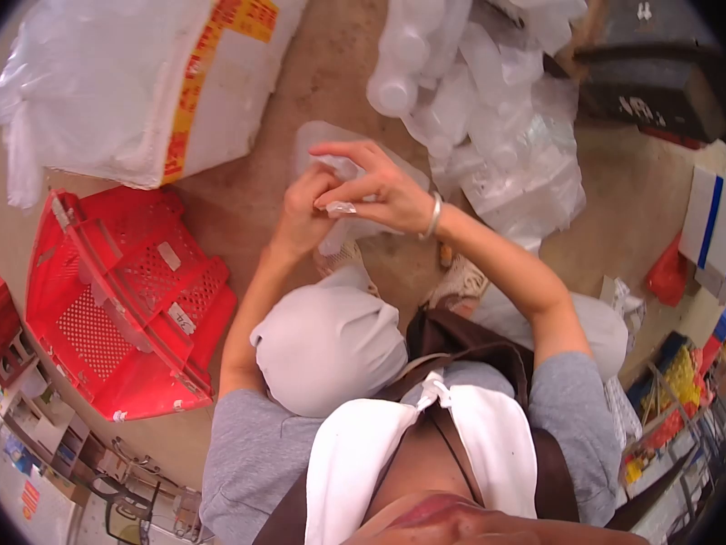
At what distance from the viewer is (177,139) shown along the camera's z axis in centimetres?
20.6

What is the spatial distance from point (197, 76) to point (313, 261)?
1.411 feet

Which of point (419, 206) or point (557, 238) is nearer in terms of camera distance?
point (419, 206)

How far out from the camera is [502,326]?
16.46 inches

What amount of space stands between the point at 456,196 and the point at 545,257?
30.1cm

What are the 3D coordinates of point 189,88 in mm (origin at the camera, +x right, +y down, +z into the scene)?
(-165, -176, 186)

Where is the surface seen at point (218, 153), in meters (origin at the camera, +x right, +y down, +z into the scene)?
(-0.196, -0.161, 0.317)

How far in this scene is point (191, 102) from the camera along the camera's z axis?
0.661ft

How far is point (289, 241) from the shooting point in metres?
0.30

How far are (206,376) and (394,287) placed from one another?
1.429 ft

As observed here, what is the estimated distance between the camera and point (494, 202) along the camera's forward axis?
521mm

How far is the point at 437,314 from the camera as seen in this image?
1.261ft

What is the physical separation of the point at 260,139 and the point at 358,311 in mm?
413

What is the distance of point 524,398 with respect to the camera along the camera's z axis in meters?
0.22

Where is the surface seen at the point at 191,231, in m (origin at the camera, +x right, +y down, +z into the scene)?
(-0.386, -0.091, 0.537)

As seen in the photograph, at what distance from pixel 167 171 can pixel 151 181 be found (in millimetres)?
23

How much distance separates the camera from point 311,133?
1.324 feet

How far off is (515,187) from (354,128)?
346 mm

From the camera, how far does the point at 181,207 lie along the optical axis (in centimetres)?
50.5
